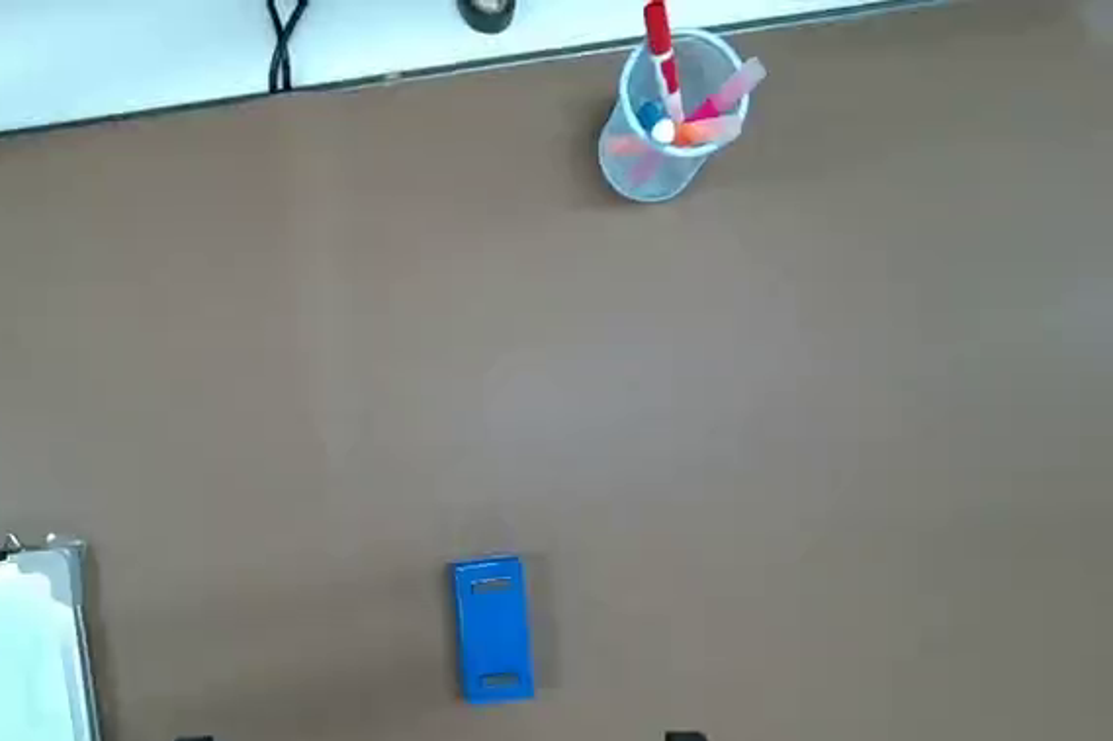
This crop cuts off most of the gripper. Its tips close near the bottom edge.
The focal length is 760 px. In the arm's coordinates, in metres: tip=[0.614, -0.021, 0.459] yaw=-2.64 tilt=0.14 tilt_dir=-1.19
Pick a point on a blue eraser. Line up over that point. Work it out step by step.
Blue eraser: at (489, 587)
Spot straight below the gripper: (471, 556)
Offset right in the picture ~ 0.014 m
Offset up in the picture ~ -0.020 m
Picture right, in the arm's axes = (cos(yaw), sin(yaw)) = (cos(-2.64), sin(-2.64)) = (-0.877, -0.481)
Picture up, in the arm's axes = (-sin(yaw), cos(yaw)) = (0.481, -0.877)
Move = offset right * picture right + offset up * picture up = 0.014 * (-0.877, -0.481) + (-0.020) * (0.481, -0.877) = (-0.022, 0.011) m
Goal = tip + move = (0.614, -0.021) + (-0.022, 0.011) = (0.592, -0.010) m
Length of the move = sqrt((-0.022)**2 + 0.011**2) = 0.025 m
Lined up to begin with (within 0.02 m)? 0.025 >= 0.02, so no
